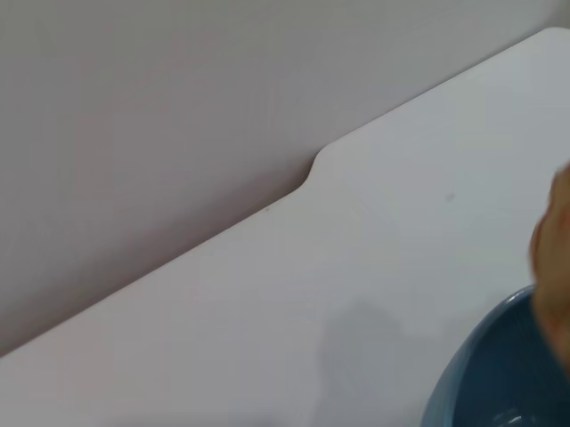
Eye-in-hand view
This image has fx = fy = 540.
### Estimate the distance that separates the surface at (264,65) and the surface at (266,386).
Roughly 7.4 inches

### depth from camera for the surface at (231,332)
Roughly 12.3 inches

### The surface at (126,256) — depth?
Roughly 13.6 inches

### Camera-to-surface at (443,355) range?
Roughly 12.2 inches

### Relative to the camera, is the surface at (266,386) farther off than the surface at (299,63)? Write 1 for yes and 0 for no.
0

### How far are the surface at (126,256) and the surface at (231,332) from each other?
Roughly 3.5 inches

